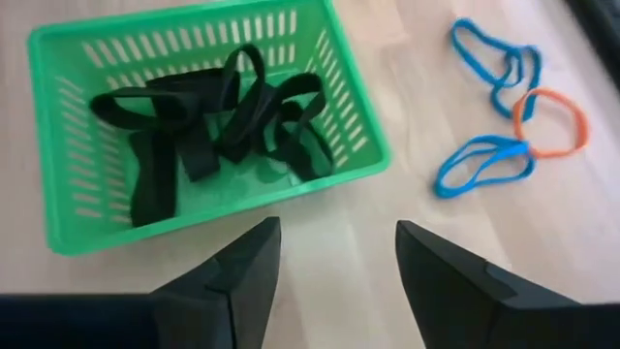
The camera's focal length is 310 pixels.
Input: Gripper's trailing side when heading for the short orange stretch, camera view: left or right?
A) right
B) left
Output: B
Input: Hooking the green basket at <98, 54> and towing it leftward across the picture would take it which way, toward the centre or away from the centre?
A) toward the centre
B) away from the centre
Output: B
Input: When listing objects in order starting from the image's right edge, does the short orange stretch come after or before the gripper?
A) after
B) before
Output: B
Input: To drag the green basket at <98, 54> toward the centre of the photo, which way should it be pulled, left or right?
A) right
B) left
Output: A
